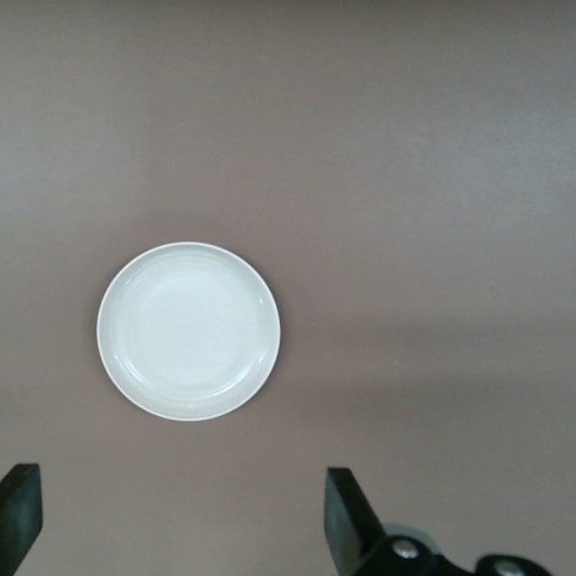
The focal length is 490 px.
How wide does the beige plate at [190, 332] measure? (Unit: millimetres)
Approximately 201 mm.
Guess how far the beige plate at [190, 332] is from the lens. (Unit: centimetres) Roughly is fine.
Approximately 54 cm.
